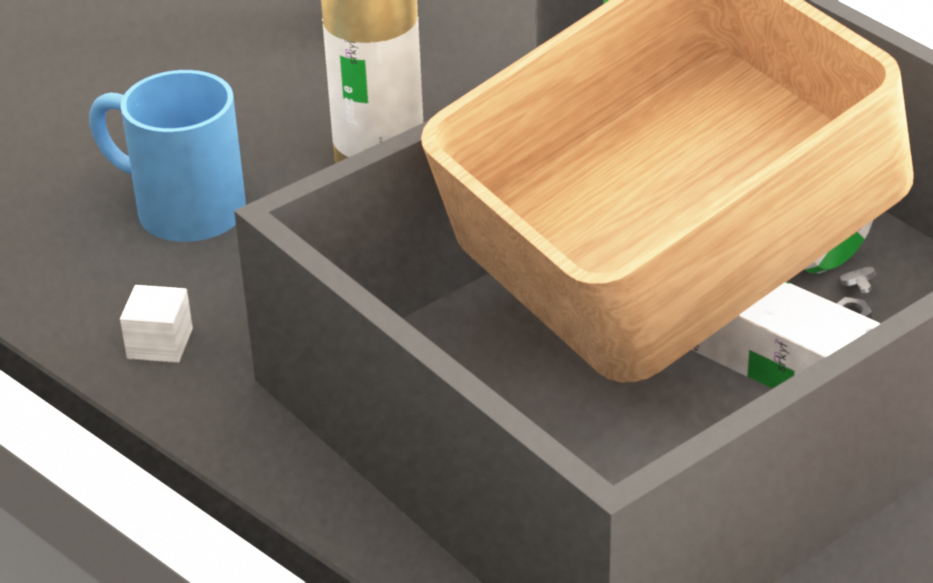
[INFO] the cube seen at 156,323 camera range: 1150mm
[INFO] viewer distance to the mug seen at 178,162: 1221mm
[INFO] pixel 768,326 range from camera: 1109mm
